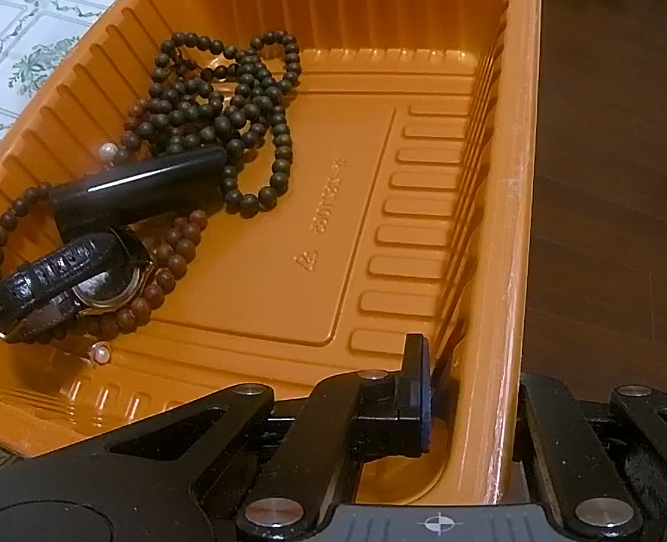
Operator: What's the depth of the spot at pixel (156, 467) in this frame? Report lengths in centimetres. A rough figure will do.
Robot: That's 7 cm.
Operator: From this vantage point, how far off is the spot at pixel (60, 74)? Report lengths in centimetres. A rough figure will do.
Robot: It's roughly 23 cm from the lens.
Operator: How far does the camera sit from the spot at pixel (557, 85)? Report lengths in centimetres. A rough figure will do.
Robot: Roughly 119 cm from the viewpoint.
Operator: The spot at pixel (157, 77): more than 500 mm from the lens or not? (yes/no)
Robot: no
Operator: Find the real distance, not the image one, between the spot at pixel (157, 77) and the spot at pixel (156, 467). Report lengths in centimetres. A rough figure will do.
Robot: About 24 cm apart.
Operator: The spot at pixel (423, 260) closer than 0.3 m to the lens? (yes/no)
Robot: yes
